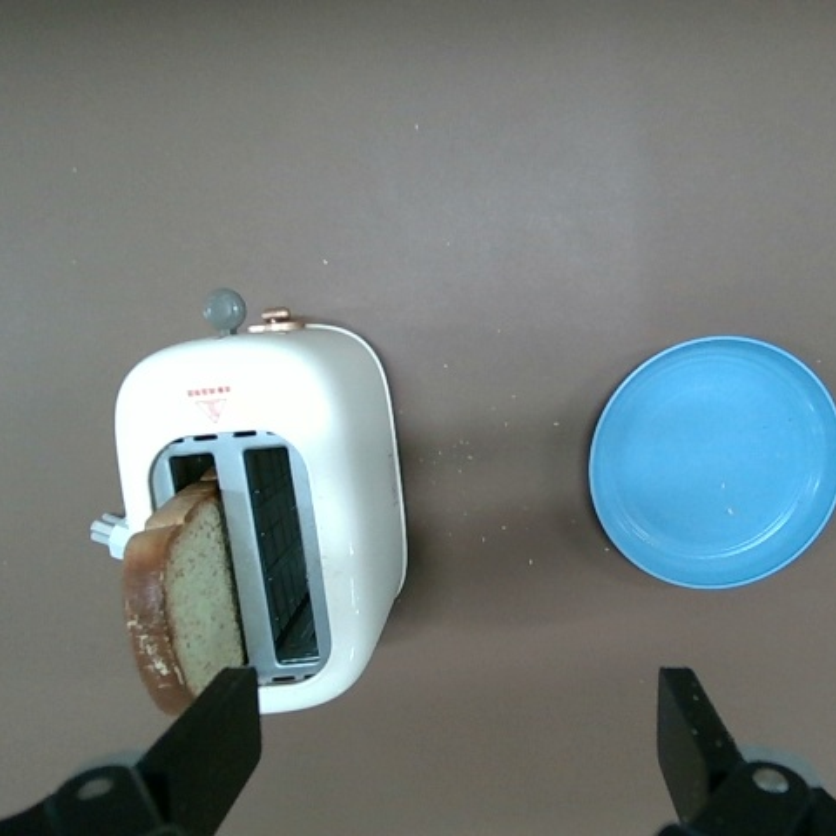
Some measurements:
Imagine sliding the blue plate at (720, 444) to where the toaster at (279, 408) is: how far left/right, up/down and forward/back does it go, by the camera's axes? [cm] left: 29.2 / up: 2.5 / back: 16.8
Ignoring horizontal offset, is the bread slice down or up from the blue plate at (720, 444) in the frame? down
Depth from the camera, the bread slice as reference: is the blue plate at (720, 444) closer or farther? farther
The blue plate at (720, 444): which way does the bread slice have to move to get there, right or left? right
